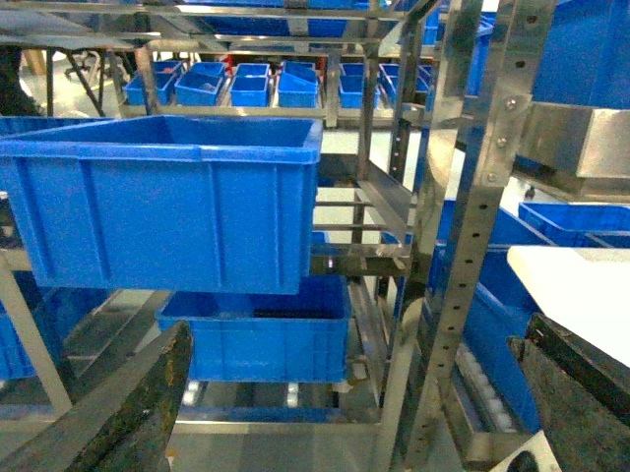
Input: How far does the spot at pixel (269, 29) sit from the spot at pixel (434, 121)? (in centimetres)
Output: Taking depth into account, the spot at pixel (434, 121) and the spot at pixel (269, 29) are 54.7 cm apart.
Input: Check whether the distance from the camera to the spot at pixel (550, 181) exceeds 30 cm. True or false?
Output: True.
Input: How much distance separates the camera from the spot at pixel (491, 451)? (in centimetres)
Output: From where the picture was taken, the spot at pixel (491, 451) is about 72.3 cm away.
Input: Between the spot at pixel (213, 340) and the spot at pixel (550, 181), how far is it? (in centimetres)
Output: The Euclidean distance from the spot at pixel (550, 181) to the spot at pixel (213, 340) measures 69.3 cm.
